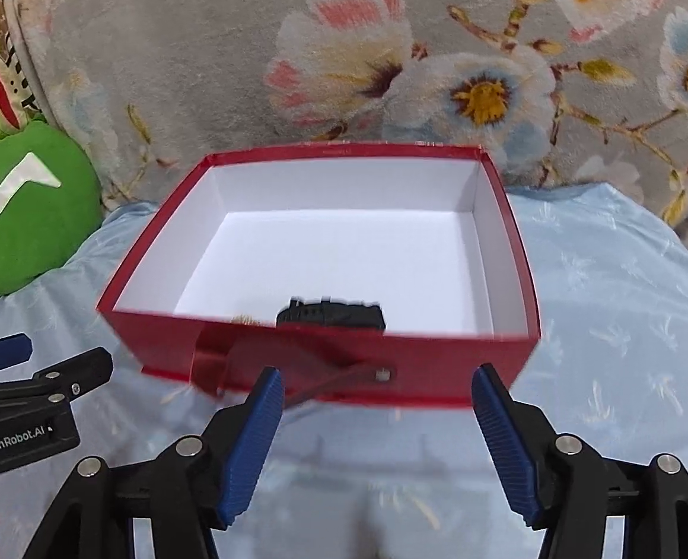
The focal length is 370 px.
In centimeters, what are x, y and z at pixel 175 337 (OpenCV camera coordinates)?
(-12.5, 4.2, 25.0)

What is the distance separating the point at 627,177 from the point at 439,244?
31.0 centimetres

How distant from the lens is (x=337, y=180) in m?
0.415

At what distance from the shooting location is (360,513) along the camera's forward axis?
0.202m

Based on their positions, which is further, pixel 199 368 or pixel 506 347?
pixel 199 368

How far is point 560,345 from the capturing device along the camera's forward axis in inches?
11.66

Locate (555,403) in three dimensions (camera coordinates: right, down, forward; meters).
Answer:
(0.169, 0.101, 0.250)

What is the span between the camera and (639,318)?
0.987 feet

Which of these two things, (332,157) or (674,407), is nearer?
(674,407)

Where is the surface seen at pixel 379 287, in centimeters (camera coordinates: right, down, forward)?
(3.4, 0.8, 35.2)

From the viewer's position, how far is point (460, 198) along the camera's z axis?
0.407 meters

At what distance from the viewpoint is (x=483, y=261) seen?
1.183 feet

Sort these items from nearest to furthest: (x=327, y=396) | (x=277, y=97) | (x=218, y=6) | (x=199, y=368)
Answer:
(x=199, y=368) → (x=327, y=396) → (x=218, y=6) → (x=277, y=97)

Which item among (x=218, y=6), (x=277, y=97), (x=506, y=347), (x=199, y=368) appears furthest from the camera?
(x=277, y=97)

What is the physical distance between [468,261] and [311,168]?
20.3cm

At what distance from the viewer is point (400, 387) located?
25.2 centimetres

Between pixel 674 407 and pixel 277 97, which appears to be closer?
pixel 674 407

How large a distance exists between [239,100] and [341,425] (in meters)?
0.399

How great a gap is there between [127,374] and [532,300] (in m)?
0.354

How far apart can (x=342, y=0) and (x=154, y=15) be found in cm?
24.4

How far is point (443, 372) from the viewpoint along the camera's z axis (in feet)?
0.754

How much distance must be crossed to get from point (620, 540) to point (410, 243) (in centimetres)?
34.6

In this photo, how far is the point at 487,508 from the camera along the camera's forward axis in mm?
193
